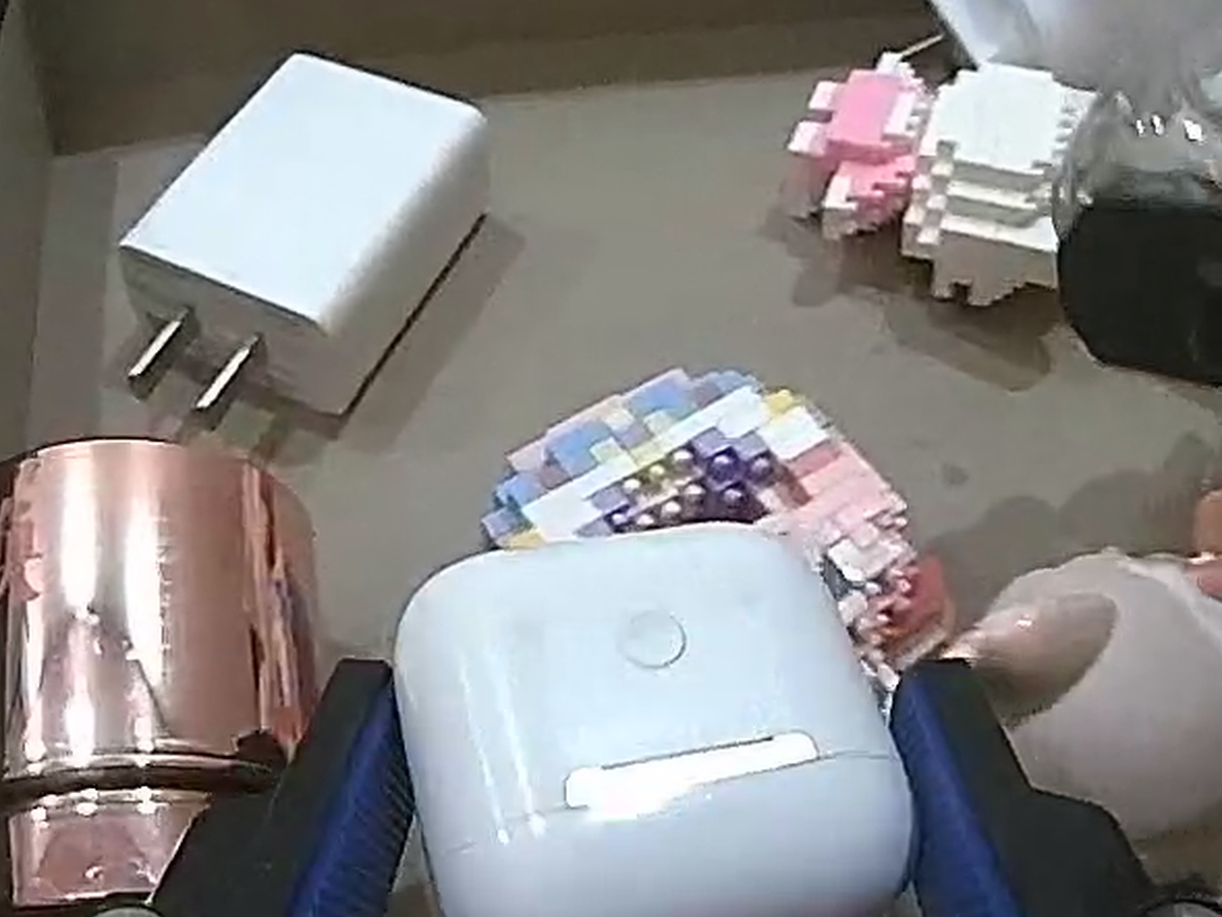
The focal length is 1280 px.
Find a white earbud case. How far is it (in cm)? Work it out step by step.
Location: (658, 766)
Edges: (415, 794), (879, 716)
Span in the image = sqrt((879 - 415)^2 + (794 - 716)^2) = 471 px
Actual span ≈ 4.0 cm
Distance = focal length * actual span / span in the image = 1280 * 4.0 / 471 = 10.9 cm
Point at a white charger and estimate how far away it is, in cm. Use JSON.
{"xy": [306, 227], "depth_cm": 18.2}
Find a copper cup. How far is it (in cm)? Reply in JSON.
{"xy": [108, 662], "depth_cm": 11.7}
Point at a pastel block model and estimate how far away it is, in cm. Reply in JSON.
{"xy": [714, 486], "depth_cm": 15.7}
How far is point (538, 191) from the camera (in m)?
0.222
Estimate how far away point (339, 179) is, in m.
0.188
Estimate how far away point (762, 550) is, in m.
0.115
